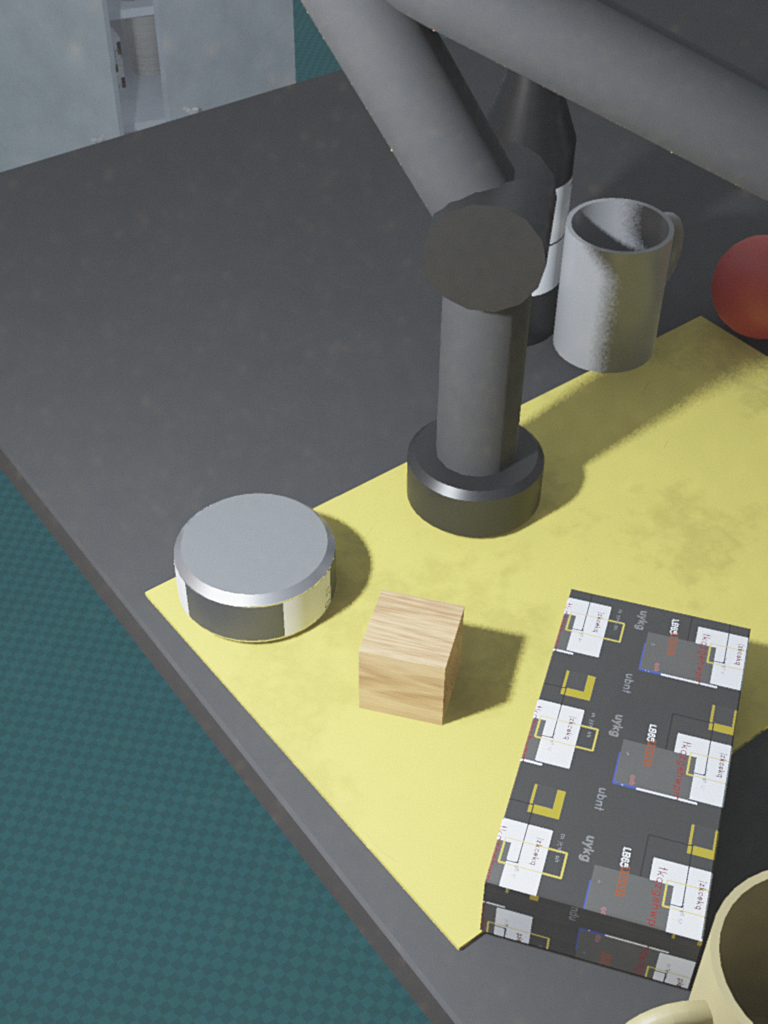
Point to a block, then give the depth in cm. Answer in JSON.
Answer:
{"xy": [410, 657], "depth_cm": 64.8}

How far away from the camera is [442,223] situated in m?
0.64

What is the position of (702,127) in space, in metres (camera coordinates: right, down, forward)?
(0.141, -0.170, 0.602)

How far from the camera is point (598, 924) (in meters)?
0.56

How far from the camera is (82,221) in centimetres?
102.5

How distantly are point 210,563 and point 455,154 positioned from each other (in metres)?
0.24

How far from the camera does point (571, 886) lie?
1.841ft

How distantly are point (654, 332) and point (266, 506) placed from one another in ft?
0.99

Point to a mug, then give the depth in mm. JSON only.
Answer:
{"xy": [614, 283], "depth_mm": 840}

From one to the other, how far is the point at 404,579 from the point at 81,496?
7.90 inches

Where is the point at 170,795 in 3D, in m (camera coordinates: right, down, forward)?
(-0.279, 0.370, 1.780)

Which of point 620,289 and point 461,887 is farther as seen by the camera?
point 620,289

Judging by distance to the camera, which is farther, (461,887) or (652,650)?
(652,650)

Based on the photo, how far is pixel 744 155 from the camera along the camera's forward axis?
1.992 ft

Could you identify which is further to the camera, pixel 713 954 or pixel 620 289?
pixel 620 289

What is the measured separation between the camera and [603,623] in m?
0.67

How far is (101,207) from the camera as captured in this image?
104.0 centimetres

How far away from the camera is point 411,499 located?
0.78 m

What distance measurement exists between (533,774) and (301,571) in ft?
0.56
